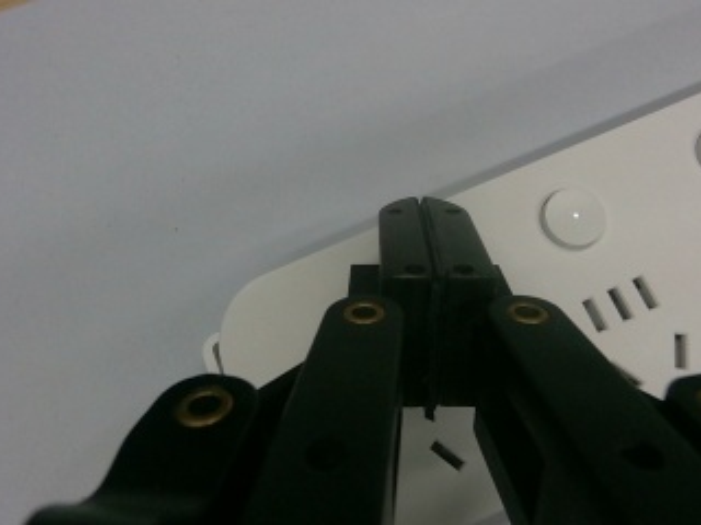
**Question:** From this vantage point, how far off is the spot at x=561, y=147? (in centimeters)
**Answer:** 14.7 cm or so.

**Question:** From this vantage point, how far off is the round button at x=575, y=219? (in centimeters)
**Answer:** 10.7 cm or so.

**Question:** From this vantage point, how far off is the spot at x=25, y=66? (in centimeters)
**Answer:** 17.9 cm or so.

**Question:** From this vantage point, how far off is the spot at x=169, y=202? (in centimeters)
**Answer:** 15.8 cm or so.

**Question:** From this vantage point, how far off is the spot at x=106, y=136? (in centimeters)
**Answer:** 16.8 cm or so.

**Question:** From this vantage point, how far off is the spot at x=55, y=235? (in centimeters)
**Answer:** 16.0 cm or so.

